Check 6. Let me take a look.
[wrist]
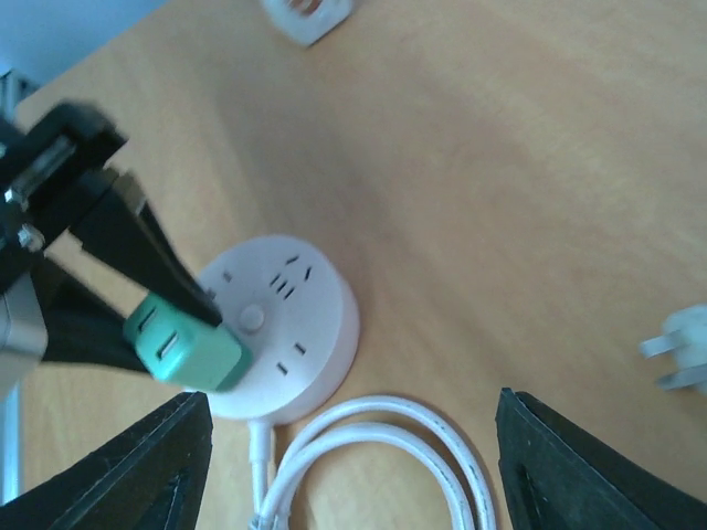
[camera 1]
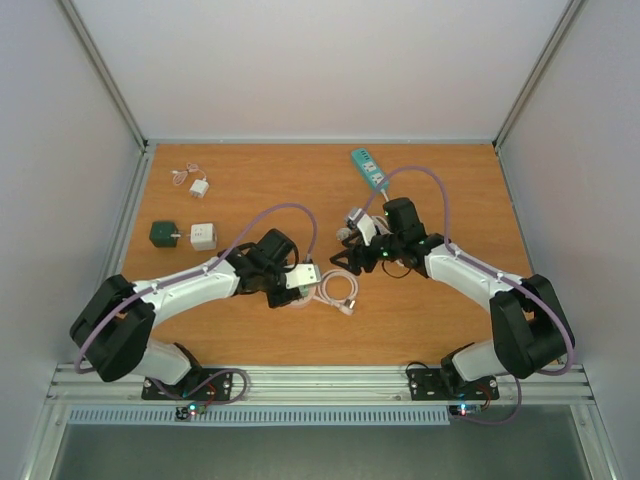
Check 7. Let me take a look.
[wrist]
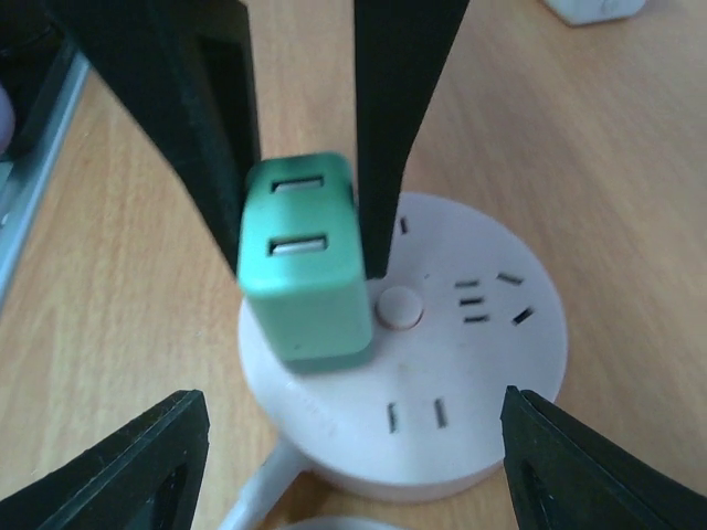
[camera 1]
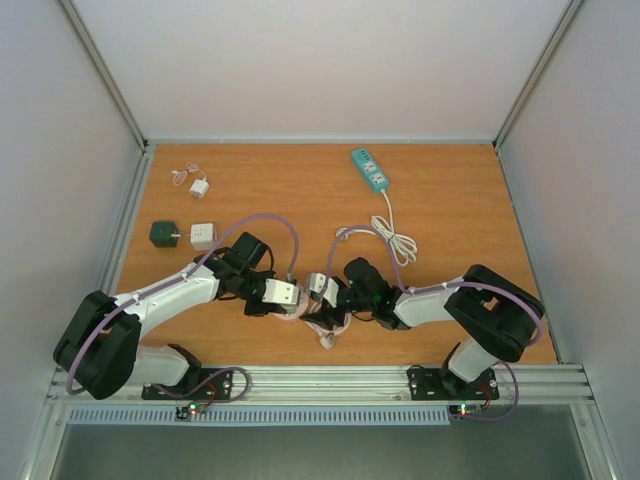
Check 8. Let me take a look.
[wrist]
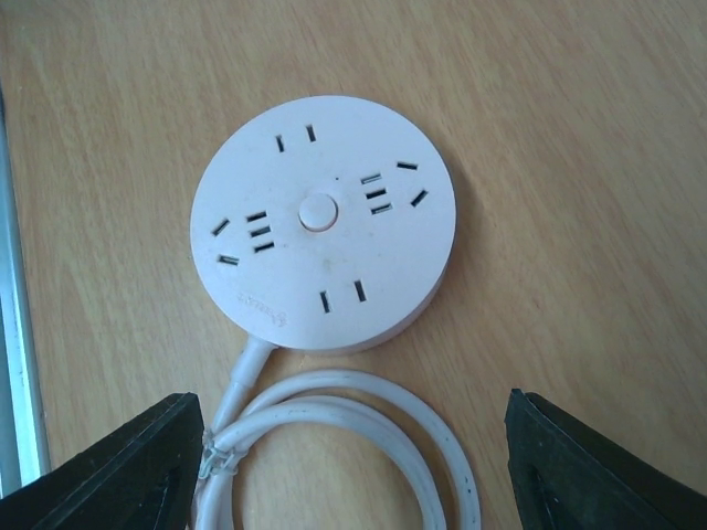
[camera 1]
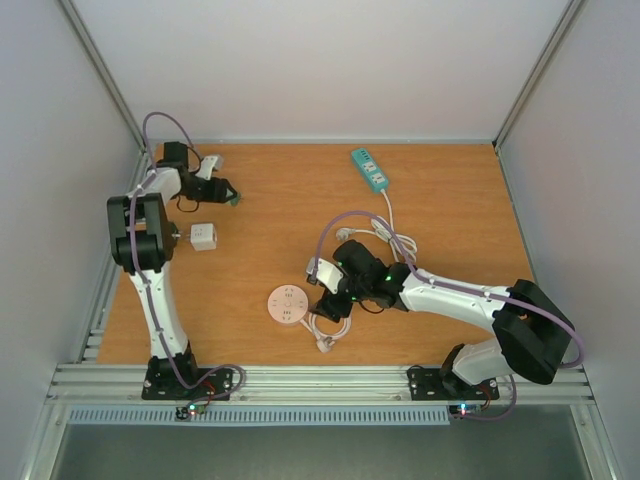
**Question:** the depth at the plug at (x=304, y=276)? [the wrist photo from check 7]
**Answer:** about 3.4 inches

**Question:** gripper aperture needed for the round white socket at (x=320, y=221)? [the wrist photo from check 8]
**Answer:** about 3.9 inches

